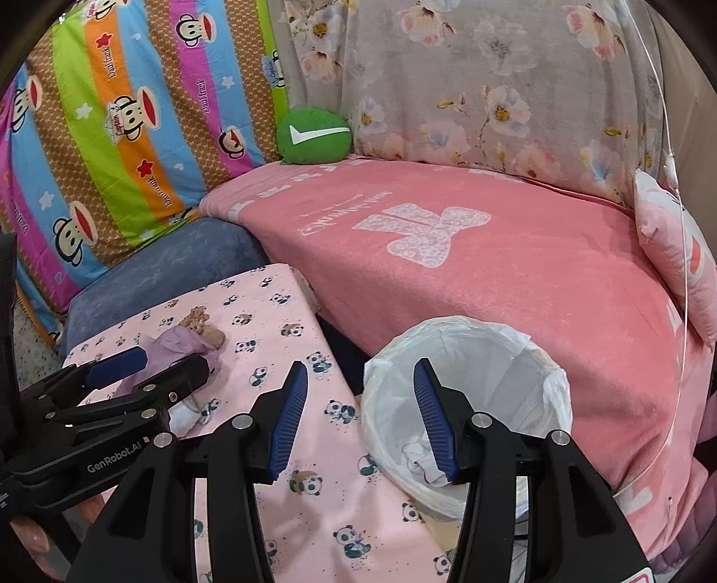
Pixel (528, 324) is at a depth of 315 mm.
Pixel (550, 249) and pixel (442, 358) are 304 mm apart.
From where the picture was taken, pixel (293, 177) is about 929 mm away.
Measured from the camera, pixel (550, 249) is 430 mm away.
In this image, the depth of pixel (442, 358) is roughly 388 mm.
